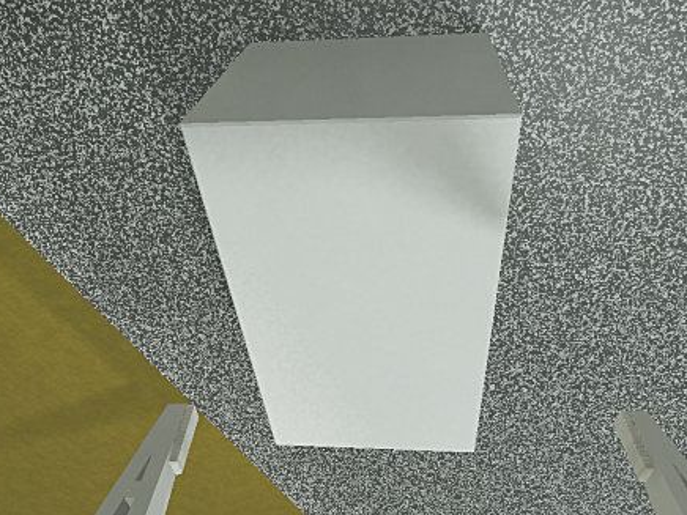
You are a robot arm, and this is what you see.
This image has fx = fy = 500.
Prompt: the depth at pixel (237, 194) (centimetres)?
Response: 15.1

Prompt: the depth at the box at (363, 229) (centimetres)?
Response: 15.3

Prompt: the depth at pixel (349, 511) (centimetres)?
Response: 43.3

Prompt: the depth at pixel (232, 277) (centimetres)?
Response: 17.2

